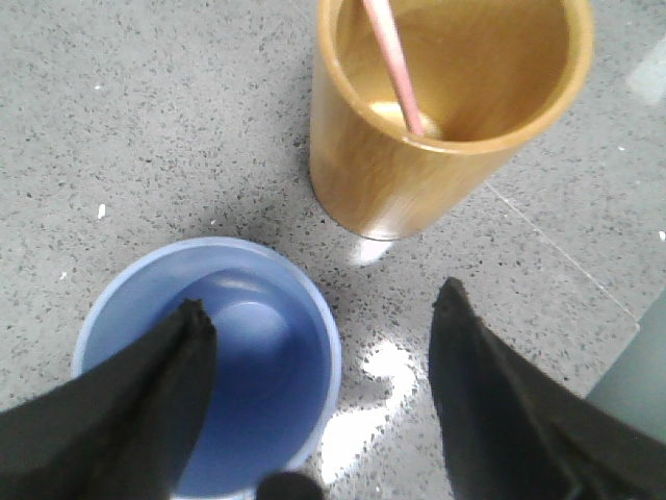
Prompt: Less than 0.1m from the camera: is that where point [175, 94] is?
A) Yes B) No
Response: B

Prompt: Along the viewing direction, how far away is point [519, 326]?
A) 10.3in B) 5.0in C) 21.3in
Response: A

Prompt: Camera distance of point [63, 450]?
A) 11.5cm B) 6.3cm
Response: B

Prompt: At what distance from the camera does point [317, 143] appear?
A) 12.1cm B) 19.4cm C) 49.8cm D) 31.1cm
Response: B

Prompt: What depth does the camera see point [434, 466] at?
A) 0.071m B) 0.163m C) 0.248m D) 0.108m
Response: C

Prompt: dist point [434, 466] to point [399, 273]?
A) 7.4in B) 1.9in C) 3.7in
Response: C

